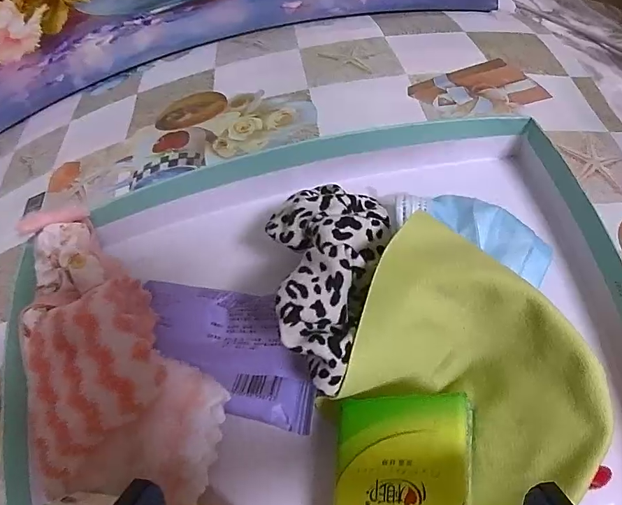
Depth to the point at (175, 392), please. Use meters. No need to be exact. 0.14 meters
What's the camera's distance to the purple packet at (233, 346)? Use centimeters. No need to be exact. 17 centimeters
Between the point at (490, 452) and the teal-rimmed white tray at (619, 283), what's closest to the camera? the point at (490, 452)
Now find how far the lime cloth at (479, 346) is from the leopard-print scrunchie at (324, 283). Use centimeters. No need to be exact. 6 centimeters
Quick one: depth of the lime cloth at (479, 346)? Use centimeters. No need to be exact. 14 centimeters
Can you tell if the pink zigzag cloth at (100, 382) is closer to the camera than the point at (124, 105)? yes
